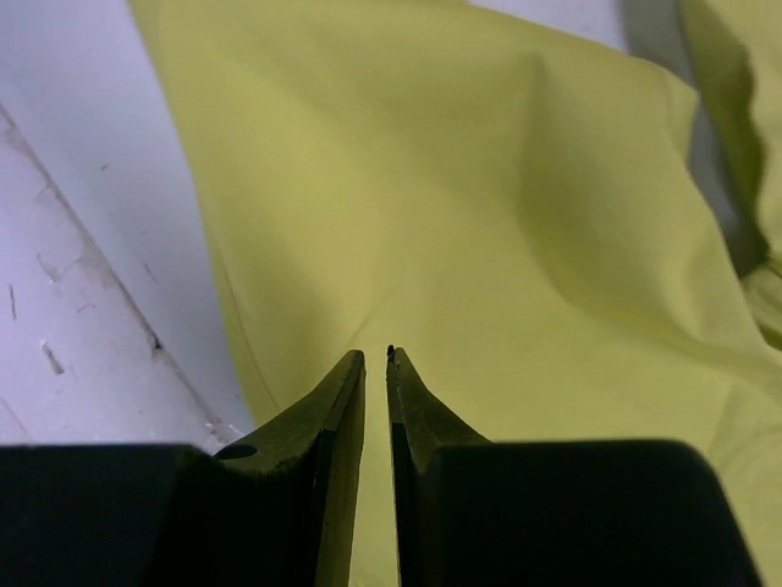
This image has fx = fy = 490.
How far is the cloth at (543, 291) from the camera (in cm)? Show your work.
Real size: about 22.2 cm
Edge pixels: (220, 293), (741, 291)
Size in the image = sqrt((741 - 220)^2 + (293 - 291)^2) = 521 px
Depth = focal length * real size / size in the image = 490 * 22.2 / 521 = 20.9 cm
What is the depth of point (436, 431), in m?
0.083
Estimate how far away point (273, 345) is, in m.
0.236
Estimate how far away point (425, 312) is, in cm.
22.7
